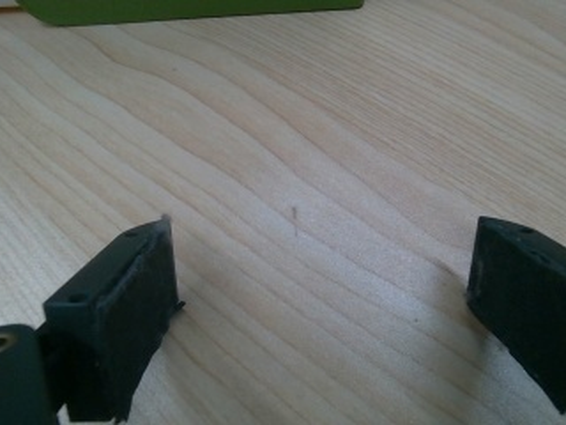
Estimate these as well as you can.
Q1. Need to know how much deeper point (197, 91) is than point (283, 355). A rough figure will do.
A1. 5 cm

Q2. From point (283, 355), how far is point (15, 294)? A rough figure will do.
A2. 7 cm

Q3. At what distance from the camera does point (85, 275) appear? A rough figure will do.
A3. 6 cm

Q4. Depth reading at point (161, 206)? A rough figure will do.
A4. 12 cm

